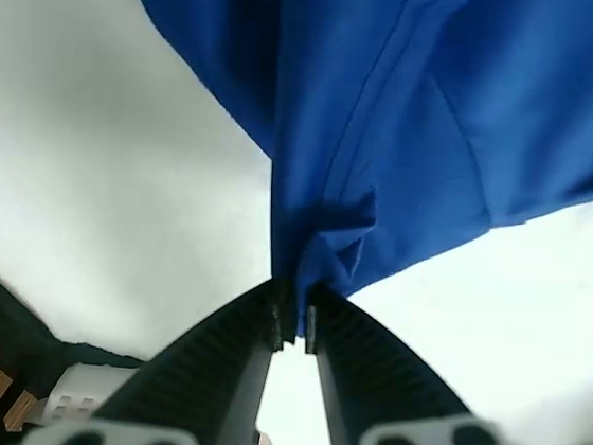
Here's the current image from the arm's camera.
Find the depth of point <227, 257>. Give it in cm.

Approx. 18.7 centimetres.

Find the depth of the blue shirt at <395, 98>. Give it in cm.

Approx. 13.7 centimetres.

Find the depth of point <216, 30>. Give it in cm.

Approx. 13.4 centimetres.

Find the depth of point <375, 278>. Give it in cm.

Approx. 16.9 centimetres.

